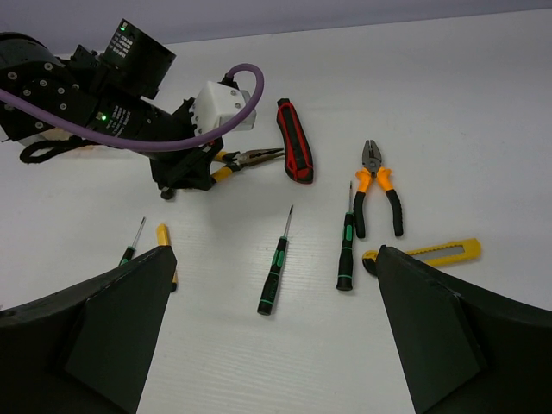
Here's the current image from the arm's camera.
**Question:** In which horizontal direction must the yellow utility knife at column 461, row 250 be translated to be centred in the frame?
**Answer:** left

**Question:** Which horizontal direction does the orange-handled pliers at column 373, row 170 take toward the yellow utility knife at column 461, row 250 in this image, right or left?
**Answer:** right

**Question:** In the photo, compared with the orange-handled pliers at column 373, row 170, is the yellow utility knife at column 461, row 250 down or up?
**Answer:** down

